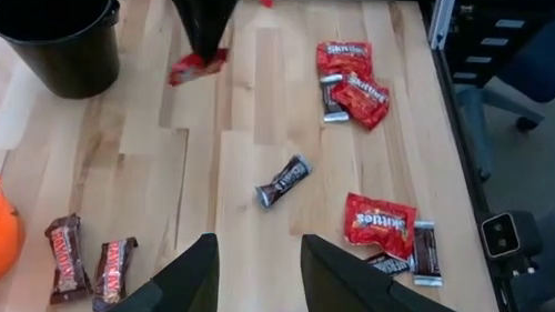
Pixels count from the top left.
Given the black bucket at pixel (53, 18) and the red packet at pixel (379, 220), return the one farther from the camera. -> the black bucket
